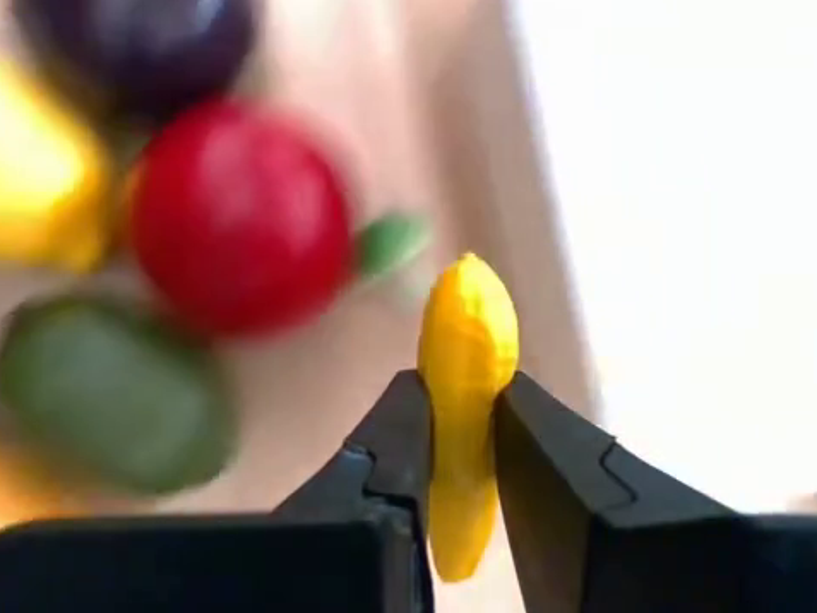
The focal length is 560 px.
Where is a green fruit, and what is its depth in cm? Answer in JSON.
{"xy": [112, 392], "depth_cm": 15.2}
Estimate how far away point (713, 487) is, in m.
0.190
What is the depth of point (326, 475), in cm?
6.8
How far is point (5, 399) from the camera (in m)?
0.151
